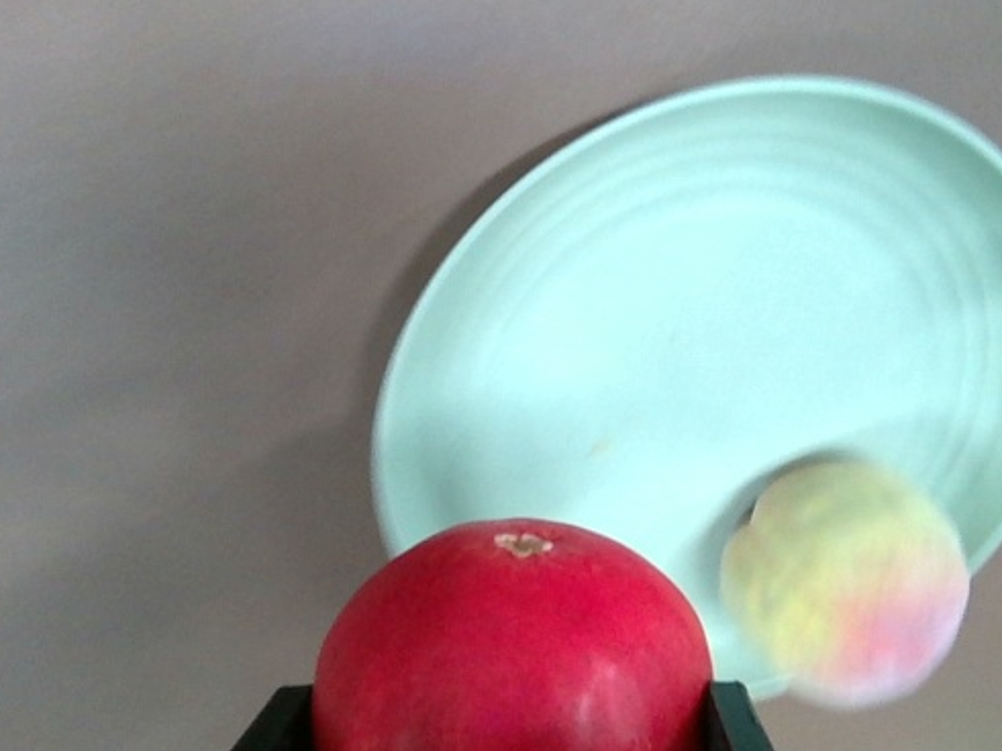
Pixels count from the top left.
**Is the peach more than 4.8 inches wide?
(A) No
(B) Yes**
A

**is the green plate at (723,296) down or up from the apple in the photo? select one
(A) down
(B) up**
B

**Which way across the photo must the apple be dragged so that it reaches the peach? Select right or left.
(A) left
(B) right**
B

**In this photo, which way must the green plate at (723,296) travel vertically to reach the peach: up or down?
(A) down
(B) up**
A

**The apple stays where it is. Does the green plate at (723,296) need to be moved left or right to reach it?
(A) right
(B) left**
B

